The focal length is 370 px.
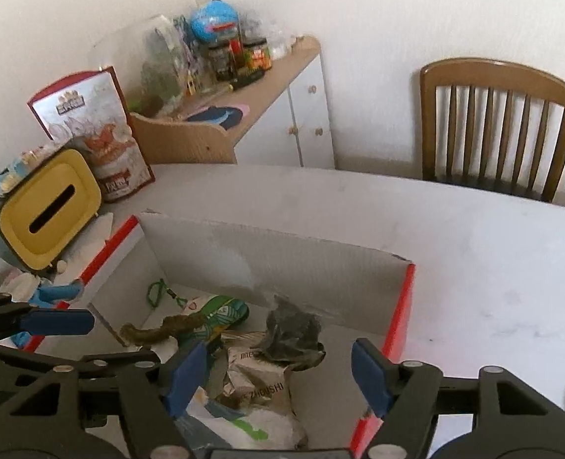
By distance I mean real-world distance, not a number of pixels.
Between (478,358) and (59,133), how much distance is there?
25.91 inches

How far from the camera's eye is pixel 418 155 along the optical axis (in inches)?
45.36

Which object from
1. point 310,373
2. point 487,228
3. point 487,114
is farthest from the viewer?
point 487,114

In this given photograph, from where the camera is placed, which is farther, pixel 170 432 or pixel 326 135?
pixel 326 135

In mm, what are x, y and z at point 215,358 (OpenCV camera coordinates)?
(-65, 124, 338)

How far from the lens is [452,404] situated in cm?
8.0

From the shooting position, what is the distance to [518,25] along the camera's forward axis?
29.31 inches

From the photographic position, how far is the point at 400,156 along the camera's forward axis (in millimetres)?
1181

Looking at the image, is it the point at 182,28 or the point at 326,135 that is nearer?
the point at 182,28

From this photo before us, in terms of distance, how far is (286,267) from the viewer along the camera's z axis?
32.2cm

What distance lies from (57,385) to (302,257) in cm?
24.4

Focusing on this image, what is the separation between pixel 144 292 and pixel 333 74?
93.4cm

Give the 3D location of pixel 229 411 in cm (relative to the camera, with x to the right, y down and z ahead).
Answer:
(-3.8, 13.1, 24.4)

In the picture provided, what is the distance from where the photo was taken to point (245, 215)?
1.666 feet

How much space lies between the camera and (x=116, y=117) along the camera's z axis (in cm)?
52.3

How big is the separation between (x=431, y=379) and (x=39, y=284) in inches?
20.83

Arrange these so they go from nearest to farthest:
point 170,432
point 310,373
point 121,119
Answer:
point 170,432 → point 310,373 → point 121,119

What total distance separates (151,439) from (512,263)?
418mm

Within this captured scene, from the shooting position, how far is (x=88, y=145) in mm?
533

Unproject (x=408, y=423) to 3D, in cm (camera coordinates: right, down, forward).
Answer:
(2.5, 3.8, 6.4)

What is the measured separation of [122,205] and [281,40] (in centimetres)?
64.7

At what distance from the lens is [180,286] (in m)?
0.414

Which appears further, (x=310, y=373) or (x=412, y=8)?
(x=412, y=8)
